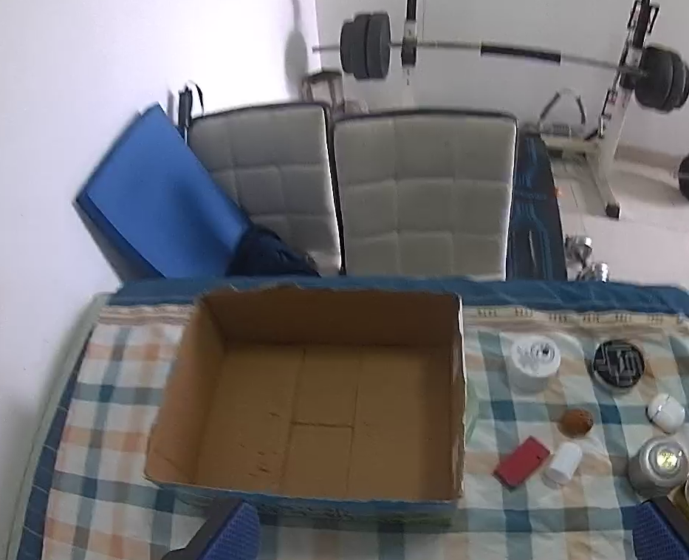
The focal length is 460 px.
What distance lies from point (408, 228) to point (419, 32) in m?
1.24

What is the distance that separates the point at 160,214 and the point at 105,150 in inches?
7.84

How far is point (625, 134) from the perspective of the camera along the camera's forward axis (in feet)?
6.91

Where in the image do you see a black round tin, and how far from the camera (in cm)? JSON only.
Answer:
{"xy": [618, 365], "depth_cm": 52.2}

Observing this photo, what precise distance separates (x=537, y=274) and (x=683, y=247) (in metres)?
0.90

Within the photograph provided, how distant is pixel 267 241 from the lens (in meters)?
1.17

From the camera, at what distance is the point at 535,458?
18.64 inches

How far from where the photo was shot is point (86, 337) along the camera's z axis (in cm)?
72.6

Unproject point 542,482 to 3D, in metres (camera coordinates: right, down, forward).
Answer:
(0.227, 0.234, 0.453)

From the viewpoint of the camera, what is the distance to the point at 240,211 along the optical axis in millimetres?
1169

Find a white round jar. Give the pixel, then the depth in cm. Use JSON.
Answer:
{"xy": [535, 365], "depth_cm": 53.5}

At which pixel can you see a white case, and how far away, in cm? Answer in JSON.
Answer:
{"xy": [664, 414], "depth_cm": 46.9}

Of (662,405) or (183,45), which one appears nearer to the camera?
(662,405)

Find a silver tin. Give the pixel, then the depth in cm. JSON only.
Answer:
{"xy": [659, 465], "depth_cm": 39.7}

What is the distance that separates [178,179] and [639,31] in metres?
1.87

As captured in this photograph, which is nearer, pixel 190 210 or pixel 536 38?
pixel 190 210

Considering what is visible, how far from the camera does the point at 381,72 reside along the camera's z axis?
70.04 inches

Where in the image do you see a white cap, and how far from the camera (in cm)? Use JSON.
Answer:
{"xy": [561, 462], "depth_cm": 45.0}

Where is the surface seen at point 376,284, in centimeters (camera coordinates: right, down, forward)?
(4.9, 0.6, 70.2)

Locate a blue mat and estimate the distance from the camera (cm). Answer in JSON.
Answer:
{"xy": [162, 199], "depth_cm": 94.6}

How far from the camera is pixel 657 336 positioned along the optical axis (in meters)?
0.54

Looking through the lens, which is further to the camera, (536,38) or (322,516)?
(536,38)

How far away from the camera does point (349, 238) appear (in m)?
1.08
